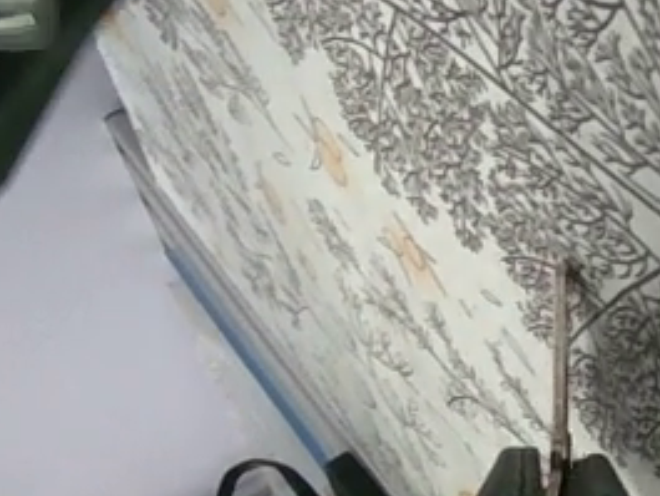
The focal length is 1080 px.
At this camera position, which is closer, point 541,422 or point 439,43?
point 439,43

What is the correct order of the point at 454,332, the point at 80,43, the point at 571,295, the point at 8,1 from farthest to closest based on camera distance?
the point at 80,43 > the point at 8,1 > the point at 454,332 > the point at 571,295

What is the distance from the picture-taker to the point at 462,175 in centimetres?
15.9

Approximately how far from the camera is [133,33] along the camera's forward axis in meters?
0.344

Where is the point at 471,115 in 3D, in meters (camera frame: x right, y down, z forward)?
(0.019, -0.018, 0.145)

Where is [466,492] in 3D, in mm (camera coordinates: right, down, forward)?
(32, 58, 253)

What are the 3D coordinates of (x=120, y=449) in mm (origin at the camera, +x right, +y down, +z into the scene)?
(-111, 111, 619)

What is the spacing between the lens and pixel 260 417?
0.547 meters

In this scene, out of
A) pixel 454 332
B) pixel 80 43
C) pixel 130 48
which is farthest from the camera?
pixel 130 48

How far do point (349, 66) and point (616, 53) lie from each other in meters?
0.079

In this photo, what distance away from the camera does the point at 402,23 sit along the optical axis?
0.154 m

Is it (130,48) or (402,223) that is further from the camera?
(130,48)

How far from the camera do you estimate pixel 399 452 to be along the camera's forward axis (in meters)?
0.295

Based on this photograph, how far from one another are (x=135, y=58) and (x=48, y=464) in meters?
0.308

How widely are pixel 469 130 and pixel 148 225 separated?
16.15 inches

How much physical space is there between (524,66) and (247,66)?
0.402 ft

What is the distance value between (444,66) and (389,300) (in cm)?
8.9

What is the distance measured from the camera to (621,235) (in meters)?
0.123

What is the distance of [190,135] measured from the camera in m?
0.344

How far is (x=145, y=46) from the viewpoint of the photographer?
13.23 inches

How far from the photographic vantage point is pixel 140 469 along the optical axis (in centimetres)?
63.4

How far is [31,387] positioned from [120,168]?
0.409 ft

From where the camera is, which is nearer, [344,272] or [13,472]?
[344,272]
